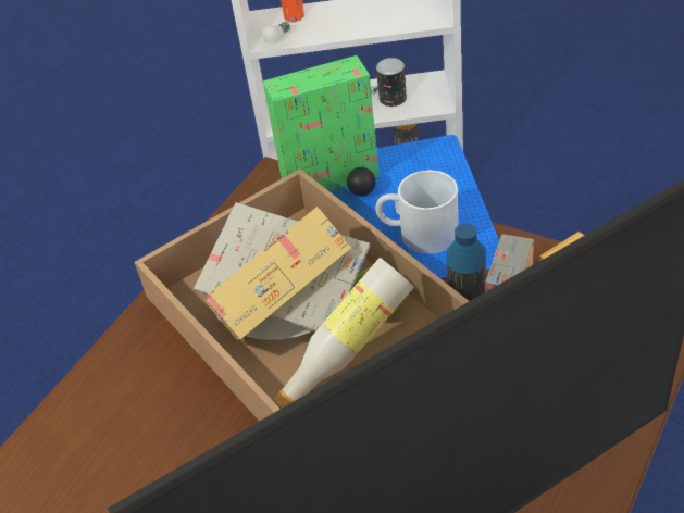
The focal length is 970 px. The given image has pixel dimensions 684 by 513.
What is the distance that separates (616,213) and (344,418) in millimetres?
2028

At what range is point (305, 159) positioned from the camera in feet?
5.00

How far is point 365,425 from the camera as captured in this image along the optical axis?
2.462 feet

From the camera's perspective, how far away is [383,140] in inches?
115.36

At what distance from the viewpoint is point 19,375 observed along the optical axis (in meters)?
2.41

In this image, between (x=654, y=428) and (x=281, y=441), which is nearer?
(x=281, y=441)

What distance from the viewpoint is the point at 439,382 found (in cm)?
77.4

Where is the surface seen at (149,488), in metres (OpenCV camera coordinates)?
(-0.130, 0.157, 0.655)

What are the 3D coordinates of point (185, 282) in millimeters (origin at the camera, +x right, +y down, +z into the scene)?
(-238, 39, 1471)

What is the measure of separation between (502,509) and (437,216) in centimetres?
53.2

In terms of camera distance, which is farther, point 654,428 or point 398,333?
point 398,333

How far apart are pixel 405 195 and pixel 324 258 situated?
21.1cm

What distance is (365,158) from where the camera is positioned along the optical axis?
1564 mm

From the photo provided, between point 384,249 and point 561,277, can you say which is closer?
point 561,277

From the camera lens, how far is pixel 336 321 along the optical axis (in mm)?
1248

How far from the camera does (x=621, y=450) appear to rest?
118.8cm

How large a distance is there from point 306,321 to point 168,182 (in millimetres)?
1682
